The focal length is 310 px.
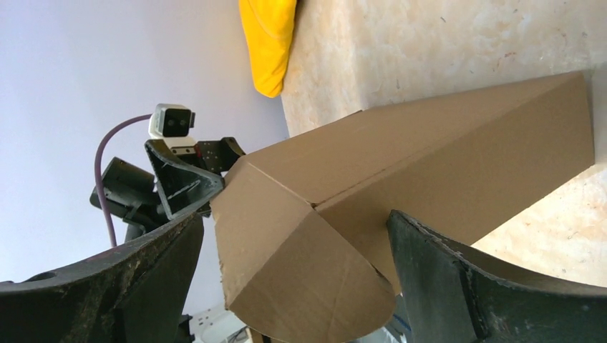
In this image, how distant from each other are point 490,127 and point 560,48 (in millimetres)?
92

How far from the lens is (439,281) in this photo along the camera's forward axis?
9.5cm

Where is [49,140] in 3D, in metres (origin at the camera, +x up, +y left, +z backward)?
(0.076, 0.586, -0.703)

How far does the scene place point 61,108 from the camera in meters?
0.70

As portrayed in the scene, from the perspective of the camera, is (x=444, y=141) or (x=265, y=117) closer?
(x=444, y=141)

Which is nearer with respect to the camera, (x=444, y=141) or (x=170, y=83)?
(x=444, y=141)

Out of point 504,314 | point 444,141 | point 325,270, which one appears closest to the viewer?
point 504,314

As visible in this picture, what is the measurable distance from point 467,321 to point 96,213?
88.2 cm

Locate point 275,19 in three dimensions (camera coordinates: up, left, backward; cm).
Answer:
(26.8, 5.0, -53.7)

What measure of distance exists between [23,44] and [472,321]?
925 millimetres

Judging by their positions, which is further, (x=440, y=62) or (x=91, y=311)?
(x=440, y=62)

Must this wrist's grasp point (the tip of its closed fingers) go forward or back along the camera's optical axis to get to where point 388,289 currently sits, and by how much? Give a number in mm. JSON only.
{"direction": "back", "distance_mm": 18}

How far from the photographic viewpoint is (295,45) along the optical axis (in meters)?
0.62

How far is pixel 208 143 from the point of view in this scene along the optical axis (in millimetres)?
445

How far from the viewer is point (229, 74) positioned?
811mm

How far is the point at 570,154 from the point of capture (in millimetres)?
185

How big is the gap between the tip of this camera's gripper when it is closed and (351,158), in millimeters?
54

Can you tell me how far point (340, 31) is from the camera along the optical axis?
44.2 centimetres

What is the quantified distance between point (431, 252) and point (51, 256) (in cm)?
93.4

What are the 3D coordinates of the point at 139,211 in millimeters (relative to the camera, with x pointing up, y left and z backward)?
(-56, 243, -455)

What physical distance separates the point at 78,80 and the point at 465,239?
0.85 metres

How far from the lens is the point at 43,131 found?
27.40 inches

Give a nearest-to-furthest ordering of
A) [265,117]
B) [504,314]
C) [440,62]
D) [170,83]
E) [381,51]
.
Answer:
[504,314]
[440,62]
[381,51]
[170,83]
[265,117]

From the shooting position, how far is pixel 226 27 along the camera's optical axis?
78.9 cm

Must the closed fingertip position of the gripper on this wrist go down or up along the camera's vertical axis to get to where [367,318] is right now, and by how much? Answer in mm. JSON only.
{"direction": "down", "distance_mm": 41}

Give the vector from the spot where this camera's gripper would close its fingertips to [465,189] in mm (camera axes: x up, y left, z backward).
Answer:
(13, -87, -9)

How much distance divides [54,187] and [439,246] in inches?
34.96
